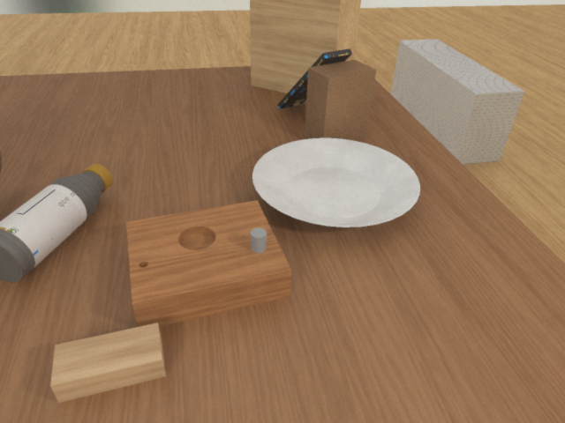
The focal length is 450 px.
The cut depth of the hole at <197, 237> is 0.009 m.
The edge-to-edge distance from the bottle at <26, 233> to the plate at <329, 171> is 0.153 m.
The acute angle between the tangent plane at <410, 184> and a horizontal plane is 30°.
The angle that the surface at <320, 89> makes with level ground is 90°.
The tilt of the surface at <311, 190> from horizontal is 0°.
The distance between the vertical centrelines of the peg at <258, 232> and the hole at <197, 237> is 0.057 m.
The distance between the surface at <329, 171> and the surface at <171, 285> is 0.270 m.
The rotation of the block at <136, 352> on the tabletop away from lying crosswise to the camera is 17°.
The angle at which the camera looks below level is 36°.
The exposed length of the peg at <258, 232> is 0.017 m.
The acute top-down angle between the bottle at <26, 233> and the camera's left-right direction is 74°.
